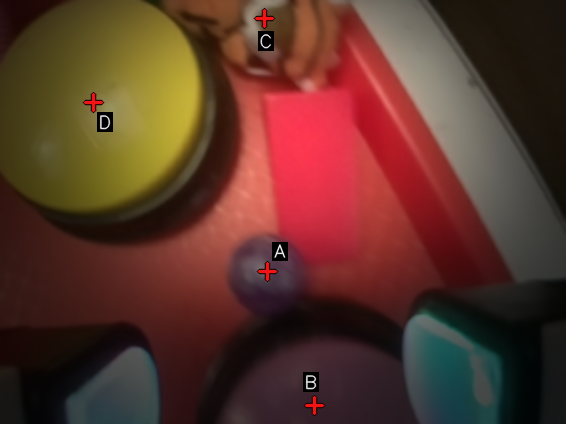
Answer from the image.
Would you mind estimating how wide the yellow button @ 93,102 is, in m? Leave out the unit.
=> 0.069
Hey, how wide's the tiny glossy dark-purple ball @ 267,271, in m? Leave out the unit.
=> 0.026
